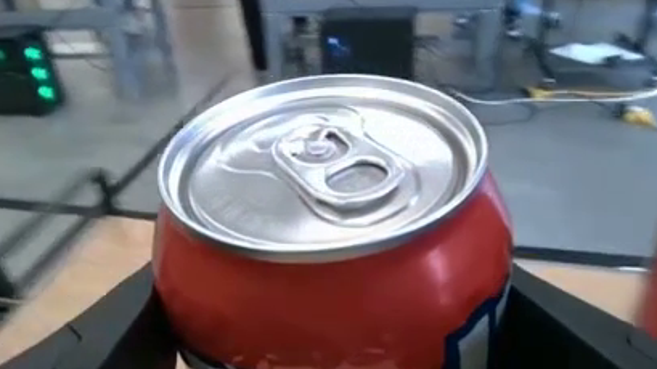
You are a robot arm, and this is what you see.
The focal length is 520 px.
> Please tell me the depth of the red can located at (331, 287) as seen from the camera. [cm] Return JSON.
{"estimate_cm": 7}
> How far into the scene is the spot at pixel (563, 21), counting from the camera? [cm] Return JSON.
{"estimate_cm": 344}
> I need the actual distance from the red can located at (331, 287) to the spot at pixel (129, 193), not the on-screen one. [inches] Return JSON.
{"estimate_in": 92}
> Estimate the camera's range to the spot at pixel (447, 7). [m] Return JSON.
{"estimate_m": 2.70}
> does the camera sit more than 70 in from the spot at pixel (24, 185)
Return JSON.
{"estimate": true}
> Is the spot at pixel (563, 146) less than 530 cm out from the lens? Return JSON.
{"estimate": true}
